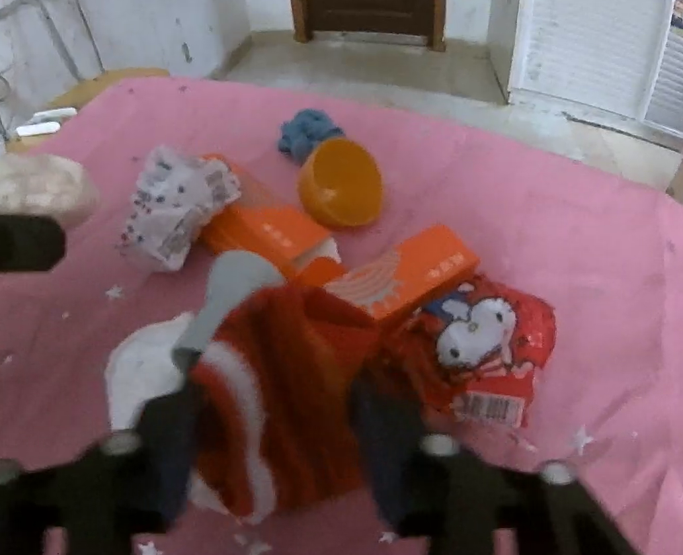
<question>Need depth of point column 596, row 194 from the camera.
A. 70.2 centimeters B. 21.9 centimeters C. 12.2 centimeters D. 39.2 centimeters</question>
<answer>B</answer>
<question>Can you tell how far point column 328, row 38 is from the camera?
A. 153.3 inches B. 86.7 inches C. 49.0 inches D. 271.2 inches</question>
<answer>B</answer>
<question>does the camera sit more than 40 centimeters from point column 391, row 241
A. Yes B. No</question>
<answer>B</answer>
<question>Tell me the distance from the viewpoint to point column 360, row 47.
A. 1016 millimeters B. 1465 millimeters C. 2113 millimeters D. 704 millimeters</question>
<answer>C</answer>
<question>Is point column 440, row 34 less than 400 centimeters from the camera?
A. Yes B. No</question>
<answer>A</answer>
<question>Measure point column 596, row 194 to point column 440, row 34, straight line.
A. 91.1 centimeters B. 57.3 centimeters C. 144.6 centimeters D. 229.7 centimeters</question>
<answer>D</answer>
